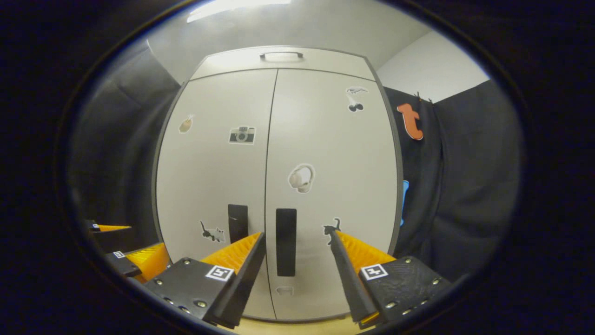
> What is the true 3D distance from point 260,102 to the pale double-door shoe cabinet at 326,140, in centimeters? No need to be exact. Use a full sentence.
Going straight from point 260,102 to the pale double-door shoe cabinet at 326,140 covers 15 cm.
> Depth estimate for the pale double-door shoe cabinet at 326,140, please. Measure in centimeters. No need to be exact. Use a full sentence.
In camera coordinates, the pale double-door shoe cabinet at 326,140 has a depth of 25 cm.
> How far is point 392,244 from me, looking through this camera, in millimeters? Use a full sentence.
Along the camera's viewing axis, point 392,244 is 221 mm out.
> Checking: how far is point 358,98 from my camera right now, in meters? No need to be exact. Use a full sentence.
From the lens, point 358,98 is about 0.27 m away.
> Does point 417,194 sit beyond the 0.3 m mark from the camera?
yes
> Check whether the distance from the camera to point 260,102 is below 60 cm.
yes
